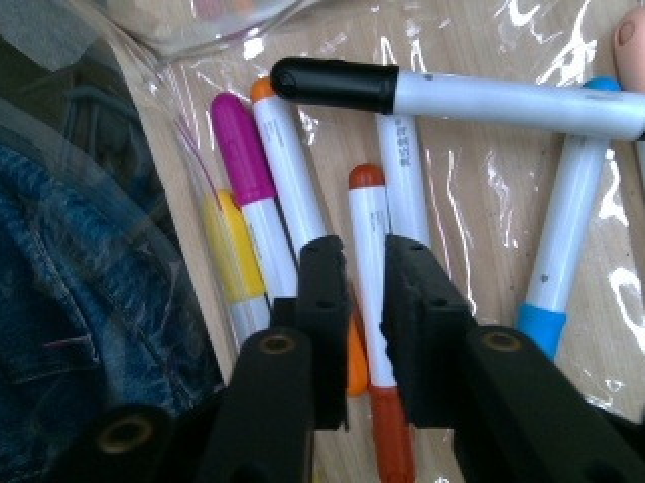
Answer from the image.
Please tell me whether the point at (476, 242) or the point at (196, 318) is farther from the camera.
the point at (196, 318)
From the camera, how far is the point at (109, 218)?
roughly 25.8 cm
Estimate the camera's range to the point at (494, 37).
roughly 17.5 cm
